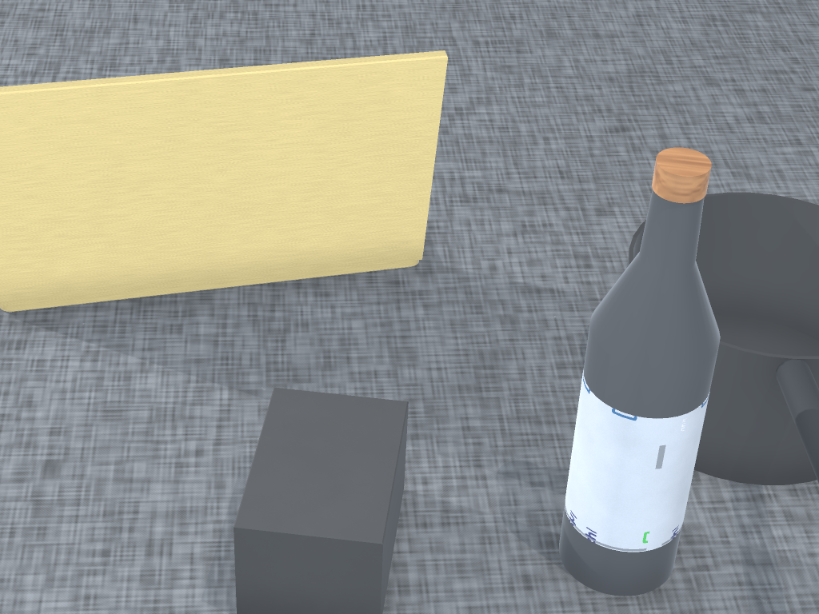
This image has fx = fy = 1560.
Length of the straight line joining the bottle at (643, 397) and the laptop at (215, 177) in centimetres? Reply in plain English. 40.5 cm or so.
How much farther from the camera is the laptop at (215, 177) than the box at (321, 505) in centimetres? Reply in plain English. That's about 21.4 cm.
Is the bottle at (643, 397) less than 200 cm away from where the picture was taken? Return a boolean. True
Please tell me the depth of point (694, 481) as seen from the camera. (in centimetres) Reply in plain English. 108.4 cm or so.
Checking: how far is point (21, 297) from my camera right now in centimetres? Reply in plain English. Around 119.4 cm.
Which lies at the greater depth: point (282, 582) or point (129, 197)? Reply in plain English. That would be point (129, 197).
